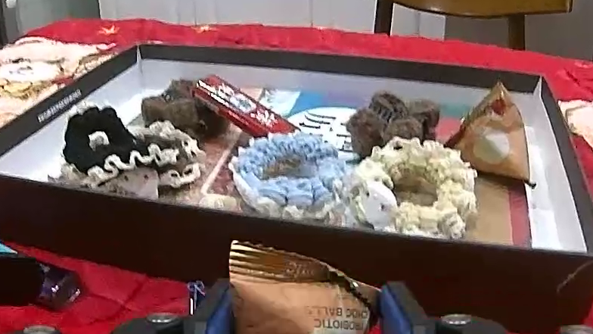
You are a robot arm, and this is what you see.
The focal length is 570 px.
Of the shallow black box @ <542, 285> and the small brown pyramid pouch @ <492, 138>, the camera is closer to the shallow black box.
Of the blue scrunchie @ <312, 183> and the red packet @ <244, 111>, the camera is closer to the blue scrunchie.
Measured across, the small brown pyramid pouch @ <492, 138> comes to 4.2 centimeters.
